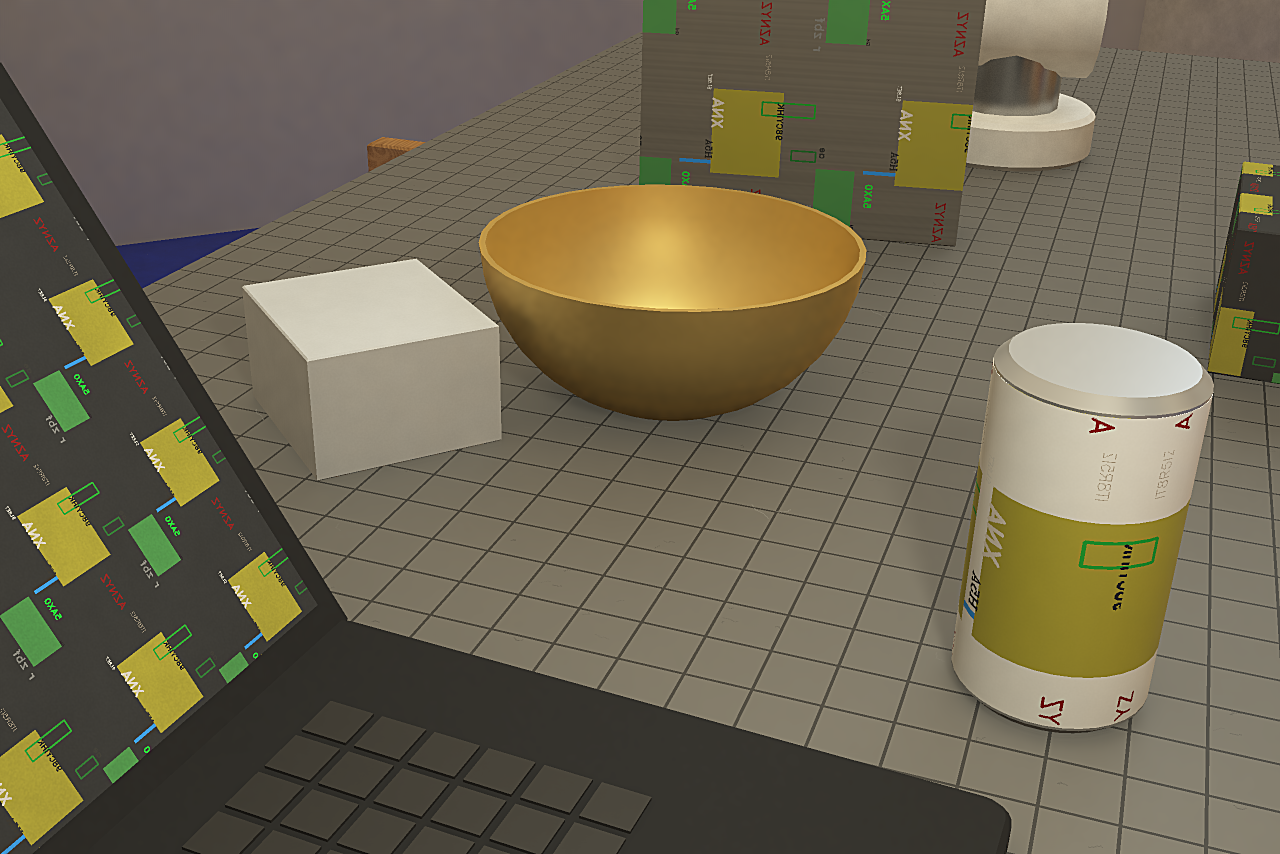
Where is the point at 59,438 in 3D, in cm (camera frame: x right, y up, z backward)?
(-17.5, -0.3, -43.7)

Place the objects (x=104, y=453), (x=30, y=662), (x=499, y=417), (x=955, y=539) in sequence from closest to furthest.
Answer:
(x=30, y=662)
(x=104, y=453)
(x=955, y=539)
(x=499, y=417)

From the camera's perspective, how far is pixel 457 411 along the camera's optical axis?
0.640 m

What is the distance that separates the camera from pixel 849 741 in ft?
1.541

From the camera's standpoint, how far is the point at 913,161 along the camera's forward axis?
898mm

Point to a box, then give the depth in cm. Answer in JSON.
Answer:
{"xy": [373, 366], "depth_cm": 61.0}

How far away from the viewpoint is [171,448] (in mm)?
469

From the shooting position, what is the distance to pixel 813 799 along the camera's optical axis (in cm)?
42.6

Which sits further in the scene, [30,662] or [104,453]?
[104,453]

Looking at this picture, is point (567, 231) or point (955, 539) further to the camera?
point (567, 231)

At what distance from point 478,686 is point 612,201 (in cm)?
35.4

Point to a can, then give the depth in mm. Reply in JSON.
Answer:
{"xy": [1077, 522], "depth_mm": 438}

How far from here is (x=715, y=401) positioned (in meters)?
0.645

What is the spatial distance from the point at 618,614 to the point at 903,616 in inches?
4.16

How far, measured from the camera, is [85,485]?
43.9 centimetres

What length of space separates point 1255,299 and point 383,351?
432 mm

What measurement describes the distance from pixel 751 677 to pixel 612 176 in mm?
605

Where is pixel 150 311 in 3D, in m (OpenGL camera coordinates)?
(-0.163, 0.039, -0.482)

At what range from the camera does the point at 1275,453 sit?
26.15 inches
